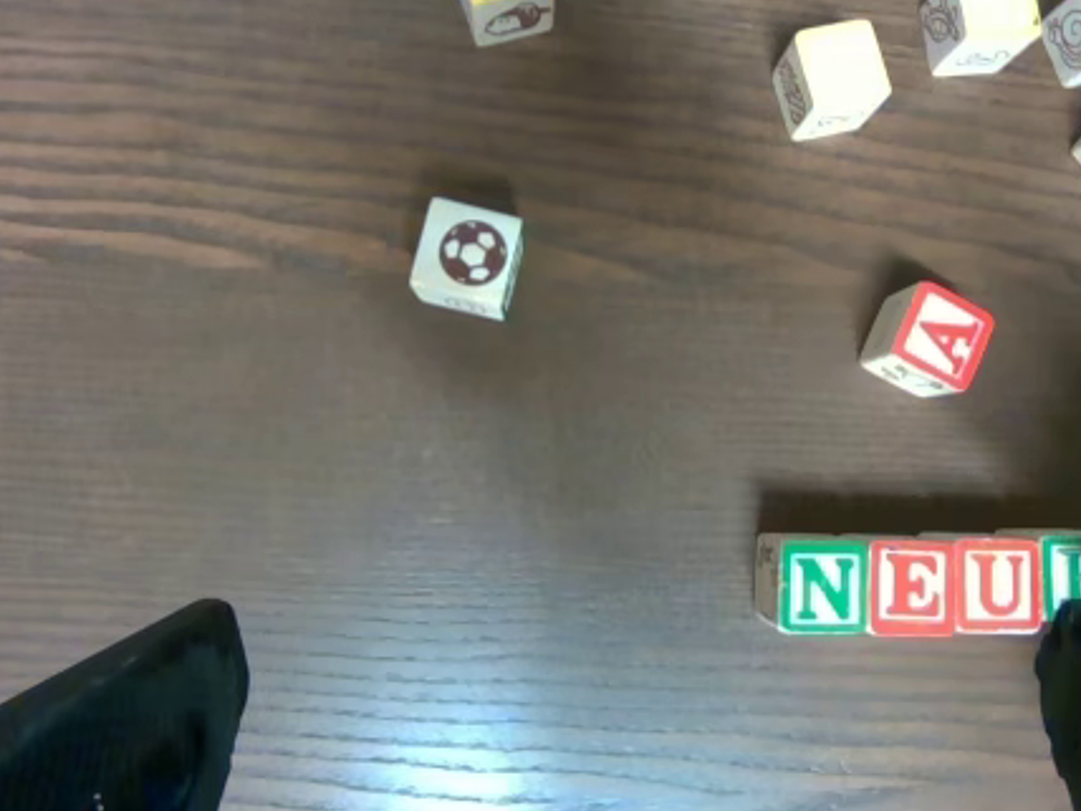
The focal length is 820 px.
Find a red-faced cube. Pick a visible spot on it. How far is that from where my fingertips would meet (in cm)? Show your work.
Where the fingertips would meet: pixel (627, 650), depth ≈ 9.5 cm
Red-faced cube: pixel (913, 564), depth ≈ 26.8 cm
Ahead = object depth - fingertip depth = 26.8 - 9.5 = 17.3 cm
Right of the fingertips ≈ 9.2 cm
Down from the fingertips ≈ 3.3 cm
Total distance = √(ahead² + right² + down²) = √(17.3² + 9.2² + 3.3²) = 19.9 cm
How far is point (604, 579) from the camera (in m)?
0.285
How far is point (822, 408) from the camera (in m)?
0.302
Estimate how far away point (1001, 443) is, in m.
0.308
